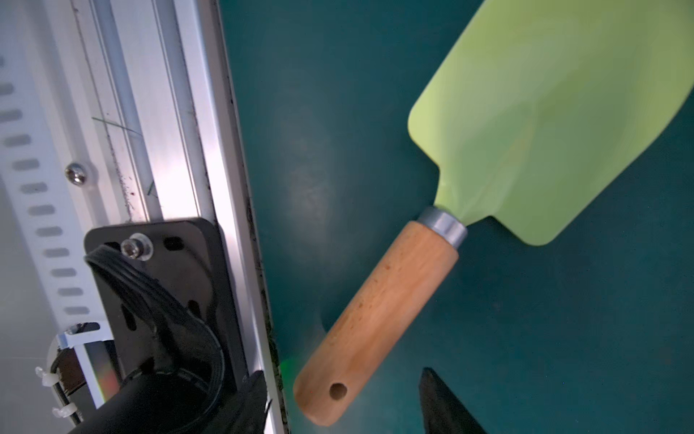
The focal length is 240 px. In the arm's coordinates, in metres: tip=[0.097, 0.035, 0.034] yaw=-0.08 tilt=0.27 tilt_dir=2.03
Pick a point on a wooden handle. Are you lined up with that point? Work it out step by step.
Wooden handle: pixel (418, 261)
Going straight down, the gripper lands at: (343, 366)
Error right in the picture ≈ 0.027 m
Error up in the picture ≈ 0.040 m
Picture right, in the arm's axes = (cos(yaw), sin(yaw)) = (cos(-0.08), sin(-0.08)) = (0.997, -0.080)
Picture up, in the arm's axes = (-sin(yaw), cos(yaw)) = (0.080, 0.997)
Move = error right × picture right + error up × picture up = 0.027 × (0.997, -0.080) + 0.040 × (0.080, 0.997) = (0.030, 0.038) m
Target = tip + move = (0.097, 0.035) + (0.030, 0.038) = (0.127, 0.073) m
Distance to move = √(0.030² + 0.038²) = 0.048 m
Lined up (within 0.02 m)? 0.048 ≥ 0.02, so no
